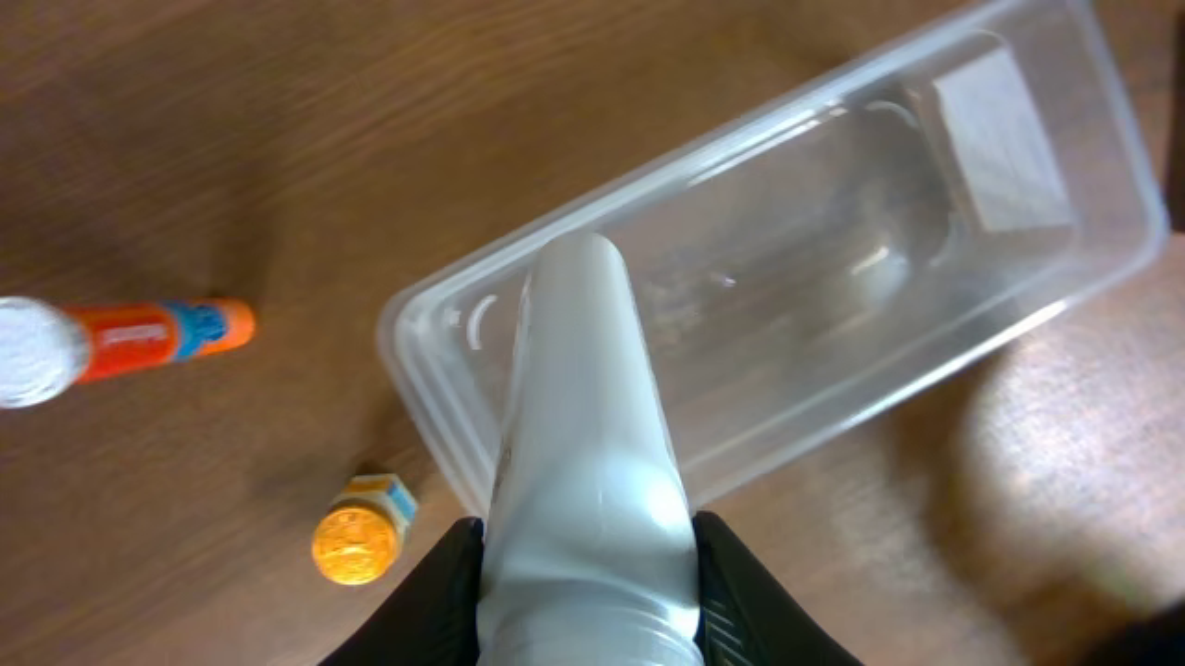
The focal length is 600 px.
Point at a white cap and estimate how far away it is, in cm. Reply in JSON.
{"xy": [43, 341], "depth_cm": 18.4}
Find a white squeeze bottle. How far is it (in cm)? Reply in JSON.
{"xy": [589, 591], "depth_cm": 7.6}
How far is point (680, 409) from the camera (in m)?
0.345
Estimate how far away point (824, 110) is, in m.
0.337
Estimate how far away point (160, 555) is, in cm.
32.5
